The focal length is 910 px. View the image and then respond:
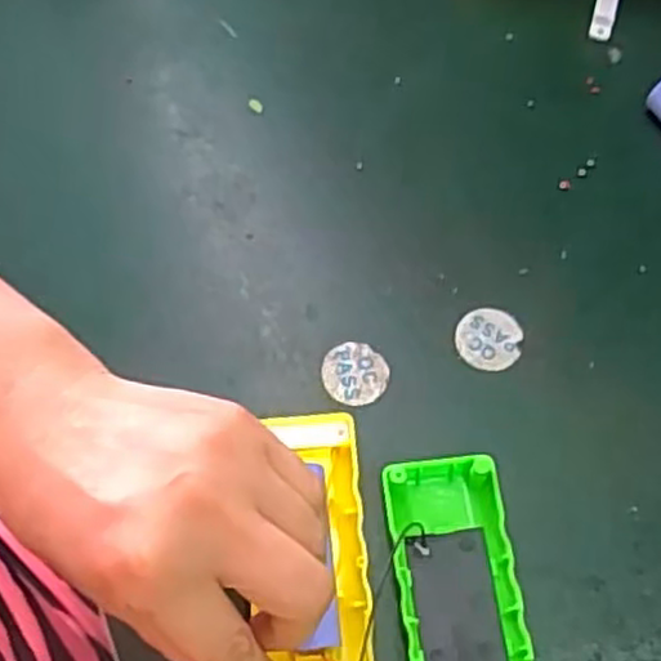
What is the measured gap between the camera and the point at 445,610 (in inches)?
12.52

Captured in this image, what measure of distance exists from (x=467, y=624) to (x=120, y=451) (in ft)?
0.47

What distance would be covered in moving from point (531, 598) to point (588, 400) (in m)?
0.08

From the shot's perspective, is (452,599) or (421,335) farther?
(421,335)

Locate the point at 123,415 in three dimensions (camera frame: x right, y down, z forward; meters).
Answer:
(-0.059, 0.025, 0.262)

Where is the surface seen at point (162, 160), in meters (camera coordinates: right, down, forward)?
(-0.072, -0.072, 0.412)

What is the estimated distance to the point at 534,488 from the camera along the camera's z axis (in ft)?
1.12

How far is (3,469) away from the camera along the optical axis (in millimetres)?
257

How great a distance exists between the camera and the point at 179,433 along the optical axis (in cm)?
25.3

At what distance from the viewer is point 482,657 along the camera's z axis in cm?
30.9

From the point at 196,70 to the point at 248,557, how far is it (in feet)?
0.86

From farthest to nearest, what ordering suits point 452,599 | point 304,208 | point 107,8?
point 107,8 → point 304,208 → point 452,599

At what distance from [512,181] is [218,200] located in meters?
0.13

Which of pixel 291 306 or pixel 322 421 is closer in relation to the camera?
pixel 322 421

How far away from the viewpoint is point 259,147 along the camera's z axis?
1.361 feet

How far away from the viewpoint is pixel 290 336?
0.37 metres

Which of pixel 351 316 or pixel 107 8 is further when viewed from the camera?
pixel 107 8

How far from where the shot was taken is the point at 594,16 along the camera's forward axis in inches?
17.05

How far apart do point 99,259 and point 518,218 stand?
177 mm

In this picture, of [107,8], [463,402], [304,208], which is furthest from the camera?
[107,8]

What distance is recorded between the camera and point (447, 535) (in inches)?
13.05

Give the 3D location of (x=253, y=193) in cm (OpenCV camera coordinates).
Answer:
(-3.3, -5.7, 40.3)

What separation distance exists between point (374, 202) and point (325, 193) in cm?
2.1
